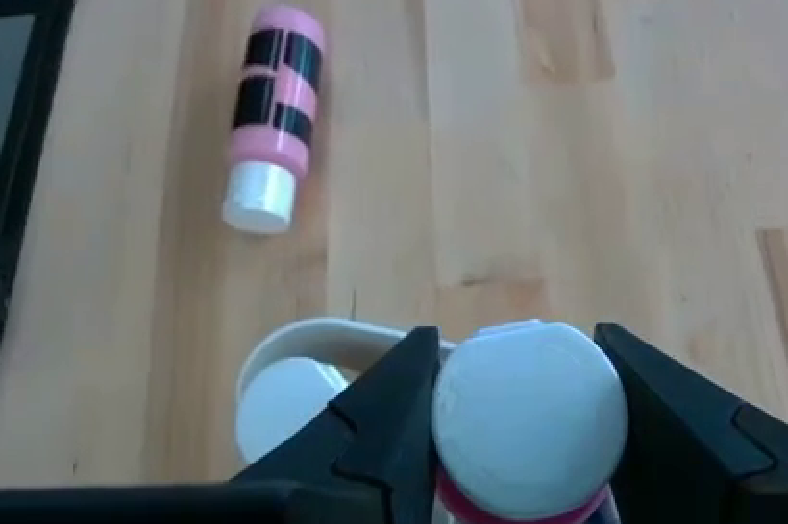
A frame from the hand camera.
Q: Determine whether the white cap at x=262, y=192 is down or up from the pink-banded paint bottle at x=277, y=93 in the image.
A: down
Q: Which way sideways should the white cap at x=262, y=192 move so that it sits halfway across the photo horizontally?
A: right
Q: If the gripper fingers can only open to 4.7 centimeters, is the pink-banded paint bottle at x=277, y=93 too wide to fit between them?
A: No.
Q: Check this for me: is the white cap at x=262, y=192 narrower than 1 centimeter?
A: No.
